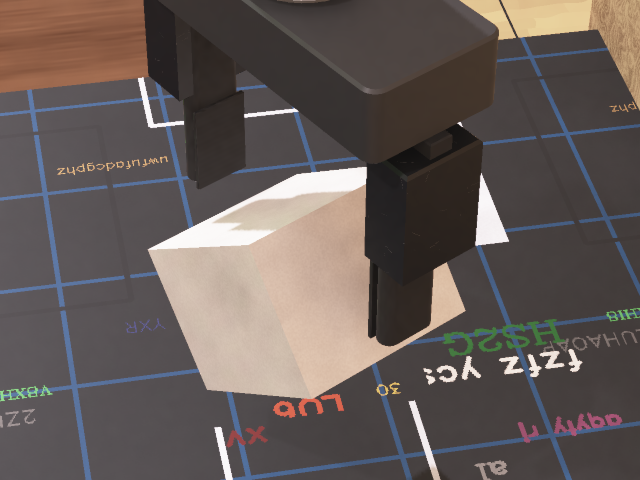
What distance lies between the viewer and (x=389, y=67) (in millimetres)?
569

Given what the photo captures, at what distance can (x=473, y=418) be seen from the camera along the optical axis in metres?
0.759

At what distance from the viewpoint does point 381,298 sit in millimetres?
635

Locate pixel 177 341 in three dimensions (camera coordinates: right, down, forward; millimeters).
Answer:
(-56, 40, 787)

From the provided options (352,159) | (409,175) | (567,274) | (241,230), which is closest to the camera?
(409,175)

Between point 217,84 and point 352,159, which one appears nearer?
point 217,84

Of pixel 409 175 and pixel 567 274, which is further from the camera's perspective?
pixel 567 274

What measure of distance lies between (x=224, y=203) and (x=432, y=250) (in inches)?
9.85

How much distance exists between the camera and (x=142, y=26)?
4.356 ft

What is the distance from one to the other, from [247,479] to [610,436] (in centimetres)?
13.9

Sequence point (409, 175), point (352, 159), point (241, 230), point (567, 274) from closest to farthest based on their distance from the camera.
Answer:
point (409, 175)
point (241, 230)
point (567, 274)
point (352, 159)

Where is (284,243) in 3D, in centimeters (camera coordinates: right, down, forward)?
(-1.2, 0.1, 64.9)

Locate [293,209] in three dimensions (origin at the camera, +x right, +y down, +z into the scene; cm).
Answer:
(-0.9, -1.0, 67.1)

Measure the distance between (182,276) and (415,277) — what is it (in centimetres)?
11.1

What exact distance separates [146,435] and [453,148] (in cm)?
21.3

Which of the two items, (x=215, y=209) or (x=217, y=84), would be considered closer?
(x=217, y=84)

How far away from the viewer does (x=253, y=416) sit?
2.485 ft

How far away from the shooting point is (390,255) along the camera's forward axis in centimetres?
61.0

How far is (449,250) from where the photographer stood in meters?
0.618

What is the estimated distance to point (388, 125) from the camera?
0.571 meters

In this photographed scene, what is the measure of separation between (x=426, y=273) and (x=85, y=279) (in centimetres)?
21.8

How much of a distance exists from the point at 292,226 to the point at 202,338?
0.238 feet

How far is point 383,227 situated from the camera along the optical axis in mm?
606
